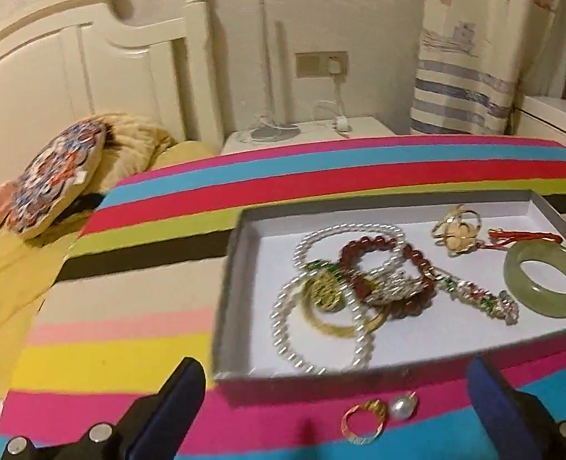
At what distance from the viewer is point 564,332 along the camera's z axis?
0.146 m

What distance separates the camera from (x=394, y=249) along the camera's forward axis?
26.1 centimetres

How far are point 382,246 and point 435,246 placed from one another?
48 millimetres

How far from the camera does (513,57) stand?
51.8 cm

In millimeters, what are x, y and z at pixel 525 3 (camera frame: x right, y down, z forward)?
(442, -476, 435)

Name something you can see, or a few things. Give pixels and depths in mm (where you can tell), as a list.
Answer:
- gold ring (459, 231)
- red corded charm (523, 238): 228 mm
- pearl (402, 407): 151 mm
- gold pendant (322, 293): 228 mm
- shallow grey tray (232, 286): 232 mm
- dark red bead bracelet (381, 259)

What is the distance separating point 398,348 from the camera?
7.59 inches

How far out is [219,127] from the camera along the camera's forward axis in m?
1.102

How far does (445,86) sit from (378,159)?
0.536m

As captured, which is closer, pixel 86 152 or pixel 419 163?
pixel 419 163

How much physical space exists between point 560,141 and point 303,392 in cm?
68.8

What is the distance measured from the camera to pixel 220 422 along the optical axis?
0.169 m

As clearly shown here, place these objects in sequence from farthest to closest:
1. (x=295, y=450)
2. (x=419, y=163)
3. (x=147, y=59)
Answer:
(x=147, y=59)
(x=419, y=163)
(x=295, y=450)

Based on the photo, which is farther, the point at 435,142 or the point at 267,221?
the point at 435,142

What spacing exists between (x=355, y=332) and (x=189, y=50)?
1033 mm

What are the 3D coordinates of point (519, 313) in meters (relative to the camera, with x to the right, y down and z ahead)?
(0.166, 0.056, 0.194)

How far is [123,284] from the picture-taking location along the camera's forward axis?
0.946 feet

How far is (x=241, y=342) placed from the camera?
0.211 metres
